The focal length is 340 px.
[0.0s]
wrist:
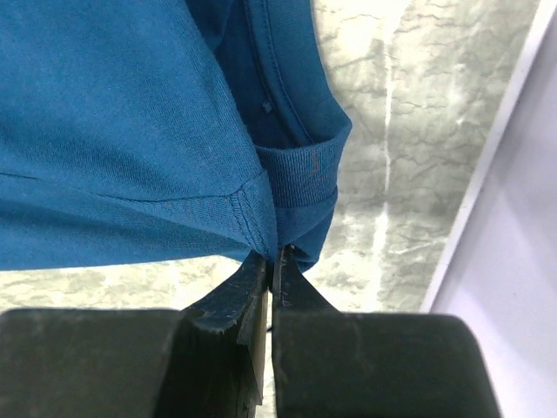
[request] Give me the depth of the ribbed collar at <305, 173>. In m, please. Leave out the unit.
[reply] 0.145
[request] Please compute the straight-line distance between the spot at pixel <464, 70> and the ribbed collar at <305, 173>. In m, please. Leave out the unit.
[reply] 0.086
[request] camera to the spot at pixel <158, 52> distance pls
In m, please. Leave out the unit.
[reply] 0.127
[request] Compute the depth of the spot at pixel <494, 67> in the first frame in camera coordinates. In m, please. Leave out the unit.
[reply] 0.150
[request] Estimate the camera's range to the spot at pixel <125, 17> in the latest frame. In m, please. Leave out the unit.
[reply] 0.125
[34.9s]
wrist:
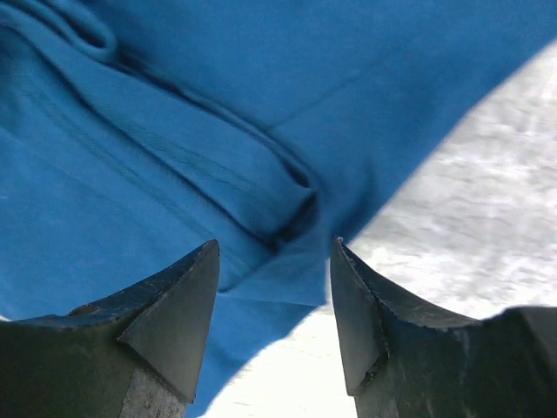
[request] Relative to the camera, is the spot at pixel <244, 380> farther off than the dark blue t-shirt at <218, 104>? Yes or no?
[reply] yes
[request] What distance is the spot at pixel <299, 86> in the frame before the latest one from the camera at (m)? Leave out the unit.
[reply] 0.150
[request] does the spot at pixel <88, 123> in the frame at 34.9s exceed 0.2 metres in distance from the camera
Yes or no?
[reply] no
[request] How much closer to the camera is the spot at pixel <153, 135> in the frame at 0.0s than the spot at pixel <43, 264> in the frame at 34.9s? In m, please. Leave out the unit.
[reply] 0.050
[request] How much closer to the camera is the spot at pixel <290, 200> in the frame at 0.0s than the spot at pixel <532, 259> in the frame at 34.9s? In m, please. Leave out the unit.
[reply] 0.043
